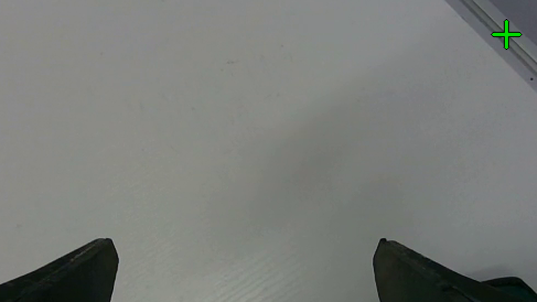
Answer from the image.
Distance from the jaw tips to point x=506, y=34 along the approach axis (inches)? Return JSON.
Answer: {"result_in": 10}
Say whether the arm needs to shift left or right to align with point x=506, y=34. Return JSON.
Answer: {"result": "right"}
